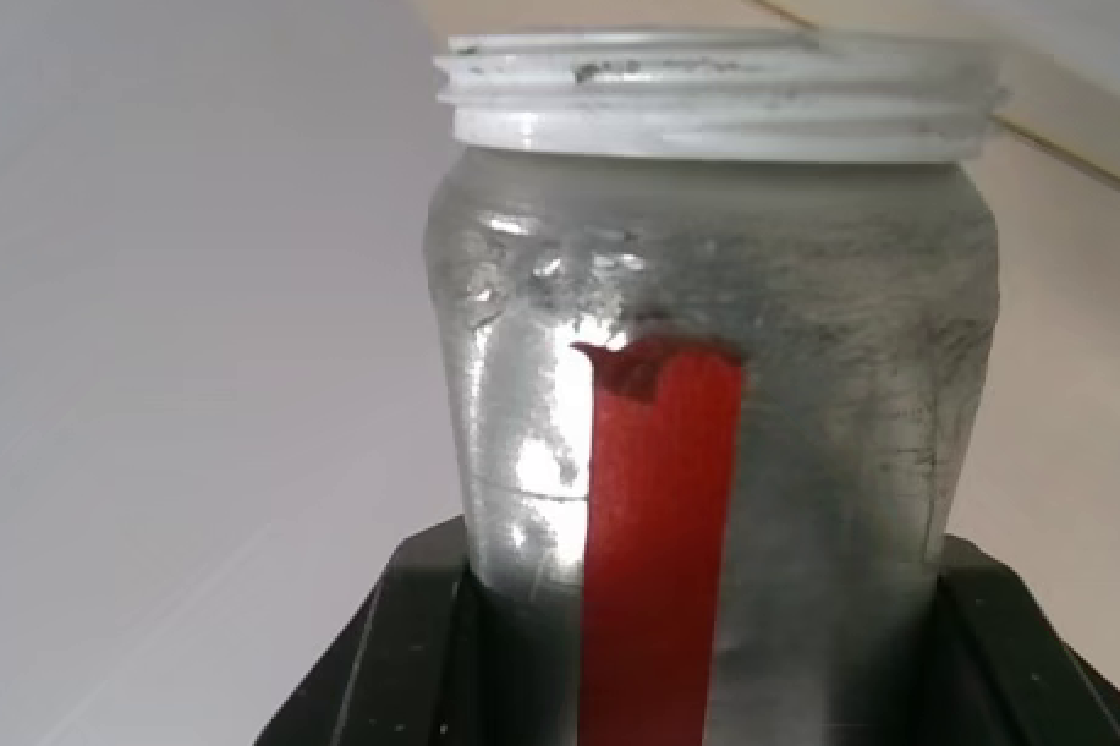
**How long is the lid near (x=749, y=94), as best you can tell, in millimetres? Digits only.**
38

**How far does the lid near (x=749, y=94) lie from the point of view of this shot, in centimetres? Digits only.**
5.9

